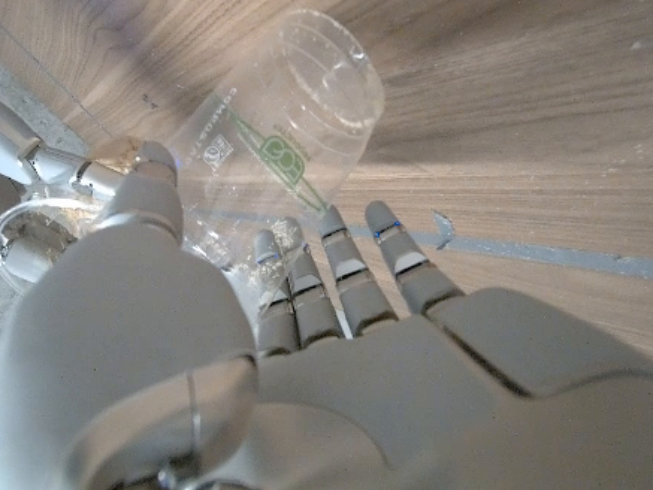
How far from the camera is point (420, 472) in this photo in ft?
0.170

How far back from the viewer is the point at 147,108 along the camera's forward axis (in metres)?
0.416

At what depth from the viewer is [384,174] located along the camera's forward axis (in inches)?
11.59

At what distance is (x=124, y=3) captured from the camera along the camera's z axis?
0.279 metres

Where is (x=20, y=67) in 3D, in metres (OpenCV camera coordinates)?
(-0.587, -0.315, 0.548)

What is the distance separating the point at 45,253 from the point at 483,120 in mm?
300

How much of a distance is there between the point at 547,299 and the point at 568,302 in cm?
1.3

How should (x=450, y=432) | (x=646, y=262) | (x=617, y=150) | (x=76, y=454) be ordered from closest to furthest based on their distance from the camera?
(x=76, y=454)
(x=450, y=432)
(x=617, y=150)
(x=646, y=262)

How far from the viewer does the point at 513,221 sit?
26.9 cm

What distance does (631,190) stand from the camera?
21.1cm

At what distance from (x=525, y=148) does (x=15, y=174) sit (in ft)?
1.019

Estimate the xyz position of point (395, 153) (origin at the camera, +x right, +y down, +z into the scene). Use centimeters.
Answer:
(4.9, -6.4, 26.9)

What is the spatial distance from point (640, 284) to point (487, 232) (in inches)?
3.52

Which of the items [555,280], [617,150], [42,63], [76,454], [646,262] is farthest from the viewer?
[42,63]

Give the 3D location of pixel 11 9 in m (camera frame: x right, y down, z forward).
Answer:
(-0.430, -0.298, 0.390)

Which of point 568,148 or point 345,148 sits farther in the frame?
point 568,148

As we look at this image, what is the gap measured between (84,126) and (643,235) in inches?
32.39

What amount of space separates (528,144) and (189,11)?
25.3 centimetres

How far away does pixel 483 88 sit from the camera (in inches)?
7.95

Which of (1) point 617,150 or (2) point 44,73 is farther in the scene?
(2) point 44,73

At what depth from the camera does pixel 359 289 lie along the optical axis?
0.128 metres

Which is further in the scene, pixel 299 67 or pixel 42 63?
pixel 42 63

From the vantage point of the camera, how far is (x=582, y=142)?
0.202 meters
